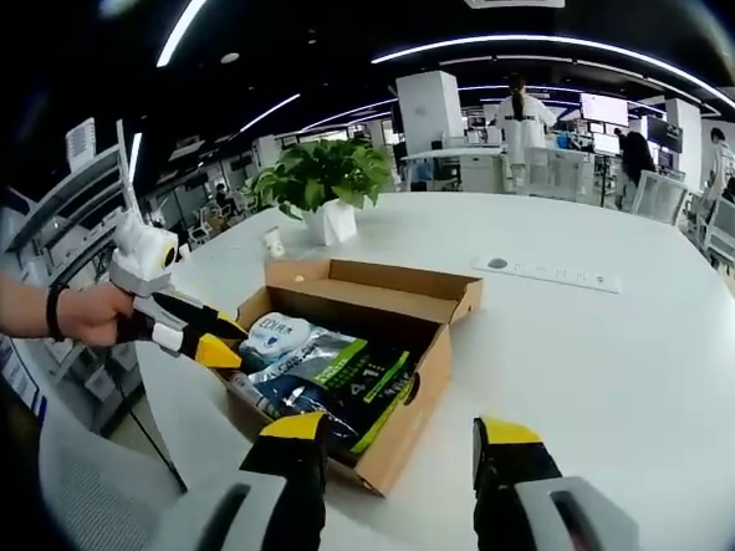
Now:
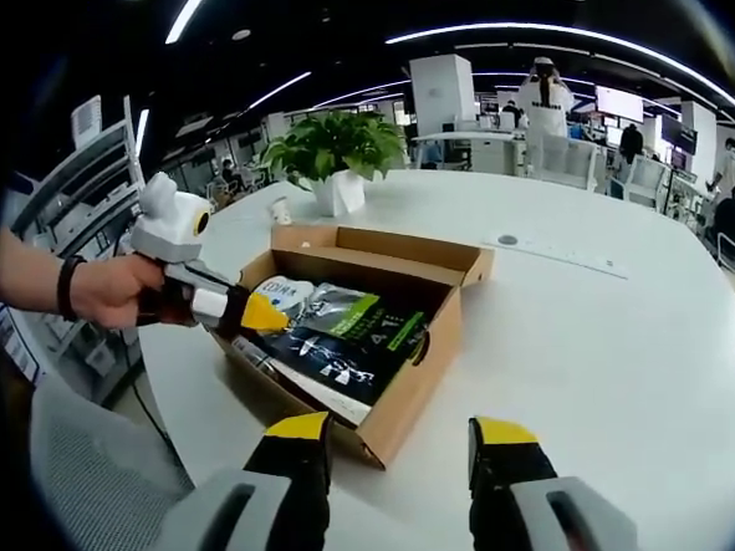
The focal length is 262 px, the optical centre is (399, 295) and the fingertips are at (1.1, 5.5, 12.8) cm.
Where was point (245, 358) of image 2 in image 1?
[246, 395]
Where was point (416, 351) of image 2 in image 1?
[405, 392]
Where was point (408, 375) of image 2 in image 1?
[400, 414]
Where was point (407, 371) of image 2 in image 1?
[399, 411]
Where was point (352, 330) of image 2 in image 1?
[335, 377]
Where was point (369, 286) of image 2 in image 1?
[359, 327]
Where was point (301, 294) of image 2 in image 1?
[296, 332]
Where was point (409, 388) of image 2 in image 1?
[402, 427]
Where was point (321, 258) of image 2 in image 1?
[313, 295]
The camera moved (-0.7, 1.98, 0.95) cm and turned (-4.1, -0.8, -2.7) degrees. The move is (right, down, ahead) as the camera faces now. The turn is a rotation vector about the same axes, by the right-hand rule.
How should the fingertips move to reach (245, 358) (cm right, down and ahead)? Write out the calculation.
In image 1: (246, 395)
Lens distortion: too large to triangulate
Estimated depth ≈ 22.2 cm
Right of the camera ≈ -15.2 cm
Down from the camera ≈ 6.3 cm
From the fingertips = (right, down, depth) - fingertips = (-15.2, 6.3, 22.2) - (1.1, 5.5, 12.8) = (-16.3, 0.8, 9.4) cm
Would the fingertips close on that exact spot? no
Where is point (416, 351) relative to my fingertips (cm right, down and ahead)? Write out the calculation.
In image 1: (405, 392)
Lens distortion: too large to triangulate
Estimated depth ≈ 18.2 cm
Right of the camera = (x - centre x) × depth / focal length = (416 - 399) × 18.2 / 262 = 1.2 cm
Down from the camera = (y - centre y) × depth / focal length = (351 - 295) × 18.2 / 262 = 3.9 cm
From the fingertips = (right, down, depth) - fingertips = (1.2, 3.9, 18.2) - (1.1, 5.5, 12.8) = (0.1, -1.6, 5.4) cm
Would the fingertips close on that exact spot? no
